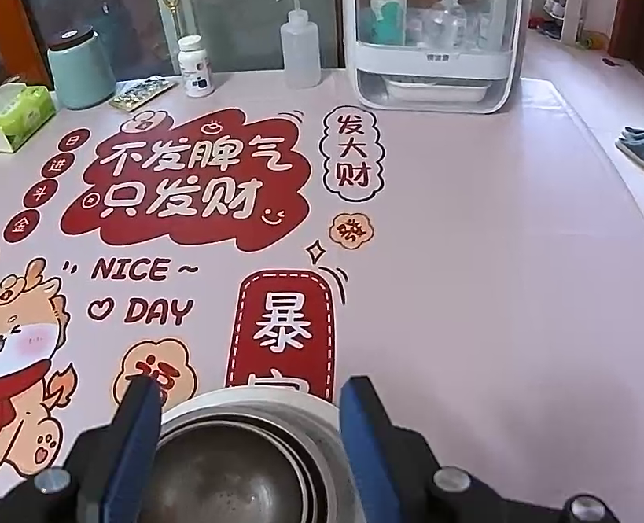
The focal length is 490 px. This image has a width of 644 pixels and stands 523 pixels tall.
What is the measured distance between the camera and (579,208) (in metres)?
0.565

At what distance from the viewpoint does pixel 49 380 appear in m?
0.410

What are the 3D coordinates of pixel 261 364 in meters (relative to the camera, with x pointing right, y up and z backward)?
(-0.054, -0.094, -0.431)

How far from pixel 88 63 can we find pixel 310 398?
27.07 inches

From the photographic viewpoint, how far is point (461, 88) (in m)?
0.669

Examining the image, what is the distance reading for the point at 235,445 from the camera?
0.951 feet

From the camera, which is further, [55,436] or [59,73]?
[59,73]

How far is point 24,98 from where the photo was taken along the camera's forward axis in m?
0.699

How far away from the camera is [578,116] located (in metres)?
0.717

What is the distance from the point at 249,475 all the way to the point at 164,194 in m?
0.415

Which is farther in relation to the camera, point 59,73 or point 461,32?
point 59,73

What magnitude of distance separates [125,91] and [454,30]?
0.580 metres

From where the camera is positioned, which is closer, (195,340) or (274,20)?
(195,340)

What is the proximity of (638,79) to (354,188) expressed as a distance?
296.5 cm

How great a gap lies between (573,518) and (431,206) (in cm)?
51.3

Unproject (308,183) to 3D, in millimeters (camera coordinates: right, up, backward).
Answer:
(-16, 97, -599)

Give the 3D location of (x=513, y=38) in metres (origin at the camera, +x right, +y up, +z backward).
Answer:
(0.287, 0.317, -0.605)

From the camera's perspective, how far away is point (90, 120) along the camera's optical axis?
2.420ft

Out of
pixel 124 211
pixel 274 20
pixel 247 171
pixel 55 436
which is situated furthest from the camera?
pixel 274 20

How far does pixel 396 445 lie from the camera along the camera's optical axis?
10.1 centimetres

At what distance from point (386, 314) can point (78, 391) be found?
1.013 ft

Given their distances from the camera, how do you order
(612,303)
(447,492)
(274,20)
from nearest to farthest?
(447,492), (612,303), (274,20)

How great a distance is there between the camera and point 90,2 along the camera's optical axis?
73.4 centimetres
